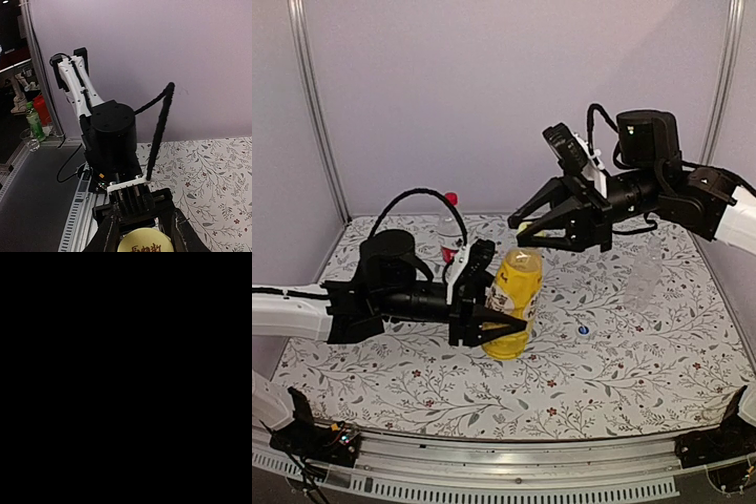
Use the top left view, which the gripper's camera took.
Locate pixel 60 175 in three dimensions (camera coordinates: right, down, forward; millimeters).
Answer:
(-266, 194, 667)

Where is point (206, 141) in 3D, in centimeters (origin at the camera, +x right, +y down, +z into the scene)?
(34.2, 6.9, 70.7)

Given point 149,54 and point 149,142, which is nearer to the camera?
point 149,54

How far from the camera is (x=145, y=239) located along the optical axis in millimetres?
77

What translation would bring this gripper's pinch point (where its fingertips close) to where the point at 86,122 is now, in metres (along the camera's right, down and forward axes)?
(-0.080, -0.058, 0.221)

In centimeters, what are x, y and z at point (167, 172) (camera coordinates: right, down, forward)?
(14.5, 16.4, 61.2)

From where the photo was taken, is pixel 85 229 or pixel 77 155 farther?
pixel 77 155

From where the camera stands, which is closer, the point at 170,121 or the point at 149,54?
the point at 149,54

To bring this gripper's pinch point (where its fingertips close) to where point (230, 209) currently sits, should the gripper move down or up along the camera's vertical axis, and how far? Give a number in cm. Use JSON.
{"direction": "down", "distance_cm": 20.5}

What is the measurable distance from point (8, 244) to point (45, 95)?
0.601 meters

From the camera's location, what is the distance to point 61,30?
588 mm

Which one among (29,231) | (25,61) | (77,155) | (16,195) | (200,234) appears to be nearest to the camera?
(200,234)

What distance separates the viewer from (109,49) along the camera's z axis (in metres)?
0.618

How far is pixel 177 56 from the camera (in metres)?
0.602

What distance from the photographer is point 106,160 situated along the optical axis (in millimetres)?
232

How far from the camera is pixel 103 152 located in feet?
0.734

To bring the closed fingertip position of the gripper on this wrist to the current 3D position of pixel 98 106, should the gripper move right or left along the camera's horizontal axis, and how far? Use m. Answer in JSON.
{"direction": "left", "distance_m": 0.049}

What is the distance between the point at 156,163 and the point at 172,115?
0.734 feet

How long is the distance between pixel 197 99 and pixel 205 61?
165 millimetres

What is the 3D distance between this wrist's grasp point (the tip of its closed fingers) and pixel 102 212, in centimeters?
12.0

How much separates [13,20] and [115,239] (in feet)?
3.024

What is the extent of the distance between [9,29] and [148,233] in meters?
0.915

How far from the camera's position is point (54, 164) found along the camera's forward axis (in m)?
0.722

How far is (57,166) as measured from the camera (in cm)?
70.8

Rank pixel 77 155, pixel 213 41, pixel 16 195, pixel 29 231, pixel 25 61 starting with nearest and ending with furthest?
1. pixel 29 231
2. pixel 213 41
3. pixel 16 195
4. pixel 77 155
5. pixel 25 61

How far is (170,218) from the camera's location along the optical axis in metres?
0.179

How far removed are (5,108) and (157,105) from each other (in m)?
3.762
